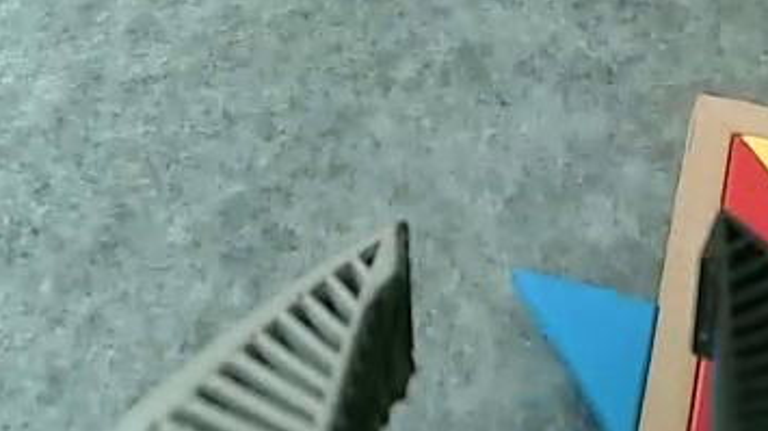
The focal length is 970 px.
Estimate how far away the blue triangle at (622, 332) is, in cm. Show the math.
Physical size ≈ 2.3 cm
Edges: (567, 366), (654, 313)
Apparent size = √((654 - 567)² + (366 - 313)²) = 102 px
Distance from the camera = focal length · physical size / apparent size = 970 · 2.3 / 102 = 21.9 cm
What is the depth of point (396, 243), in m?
0.12
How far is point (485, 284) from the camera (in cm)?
22.8
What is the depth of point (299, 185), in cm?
24.2
